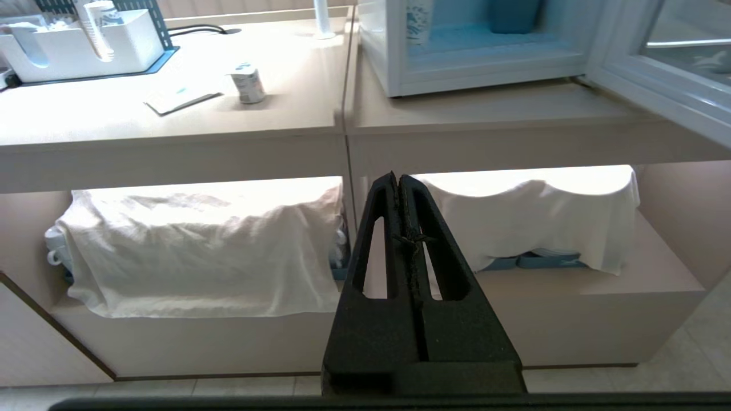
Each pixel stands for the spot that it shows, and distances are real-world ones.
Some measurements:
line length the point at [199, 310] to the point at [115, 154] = 0.47 meters
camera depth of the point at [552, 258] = 0.95 meters
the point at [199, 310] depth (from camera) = 0.94 meters
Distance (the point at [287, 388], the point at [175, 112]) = 0.91 meters
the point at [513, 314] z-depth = 0.96 meters
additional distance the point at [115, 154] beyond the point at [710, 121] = 0.17 meters
